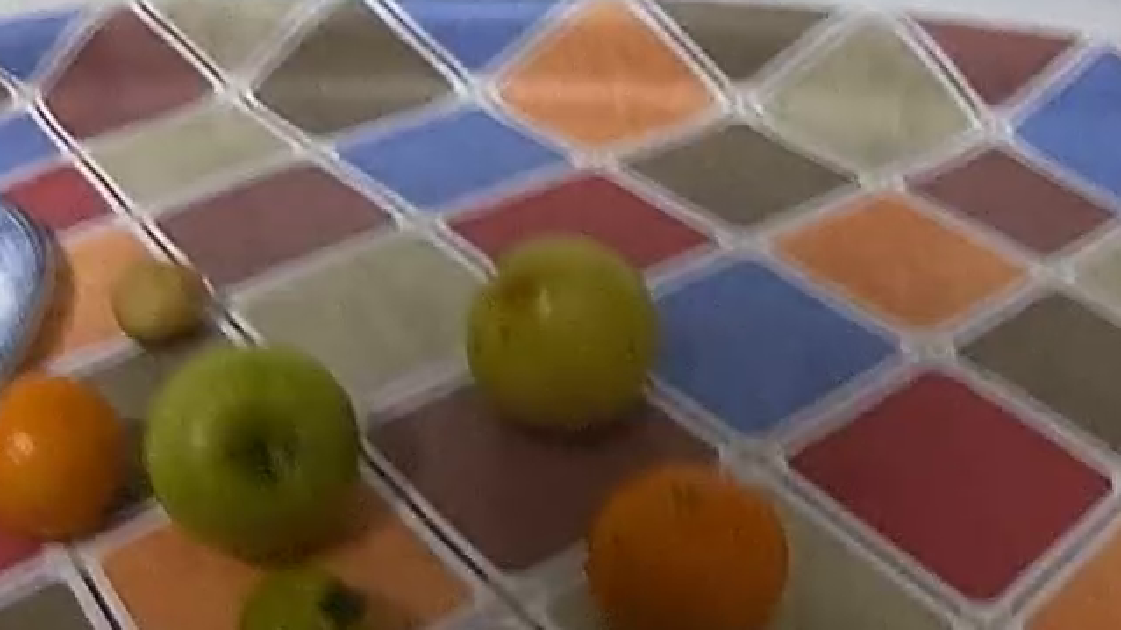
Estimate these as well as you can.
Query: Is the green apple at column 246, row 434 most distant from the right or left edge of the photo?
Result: right
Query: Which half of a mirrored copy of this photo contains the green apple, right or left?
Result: right
